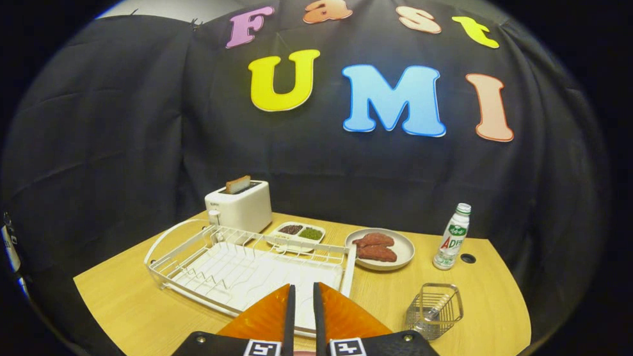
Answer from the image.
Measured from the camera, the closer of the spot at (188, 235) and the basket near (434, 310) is the basket near (434, 310).
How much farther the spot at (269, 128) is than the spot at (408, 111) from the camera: 169 mm.
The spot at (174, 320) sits 234 mm from the camera.
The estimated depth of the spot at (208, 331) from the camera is 231 mm.
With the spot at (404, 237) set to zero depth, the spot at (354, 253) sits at -160 mm.
